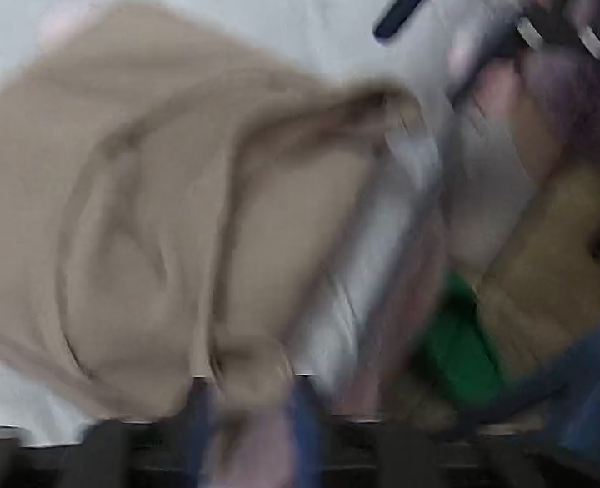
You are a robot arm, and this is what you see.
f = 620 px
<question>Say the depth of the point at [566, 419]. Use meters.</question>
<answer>0.284 meters</answer>
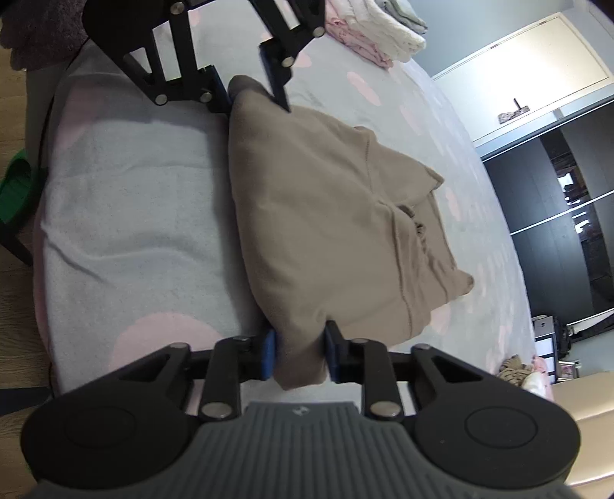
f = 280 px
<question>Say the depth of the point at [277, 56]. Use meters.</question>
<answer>0.141 meters</answer>
